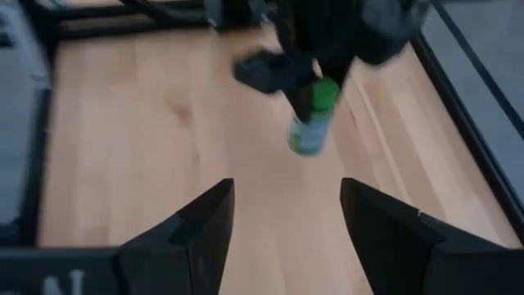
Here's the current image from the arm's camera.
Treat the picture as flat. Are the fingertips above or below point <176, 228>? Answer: Above
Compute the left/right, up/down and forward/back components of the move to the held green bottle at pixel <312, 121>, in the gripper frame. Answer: 5.0 centimetres to the right, 2.9 centimetres down and 21.7 centimetres forward
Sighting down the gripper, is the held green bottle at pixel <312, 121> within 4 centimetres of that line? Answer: No
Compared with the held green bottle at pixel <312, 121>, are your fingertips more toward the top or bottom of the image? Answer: Bottom
